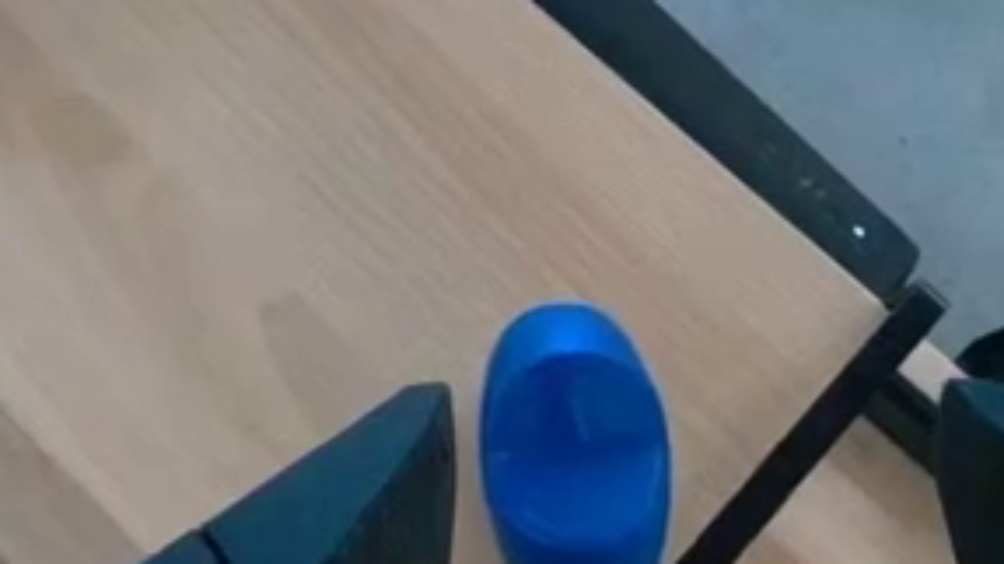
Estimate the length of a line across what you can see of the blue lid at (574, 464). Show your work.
Real size ~ 4.0 cm
Edge pixels: (480, 477), (668, 453)
Size in the image = sqrt((668 - 480)**2 + (477 - 453)**2) = 190 px
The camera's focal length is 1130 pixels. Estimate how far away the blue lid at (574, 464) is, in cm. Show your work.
Distance from the camera = focal length * real size / size in the image = 1130 * 4.0 / 190 = 23.8 cm
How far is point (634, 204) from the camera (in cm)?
34.7
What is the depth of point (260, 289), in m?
0.332
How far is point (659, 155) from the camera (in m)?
0.352
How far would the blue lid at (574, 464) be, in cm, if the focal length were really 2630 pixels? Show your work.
Distance from the camera = focal length * real size / size in the image = 2630 * 4.0 / 190 = 55.4 cm
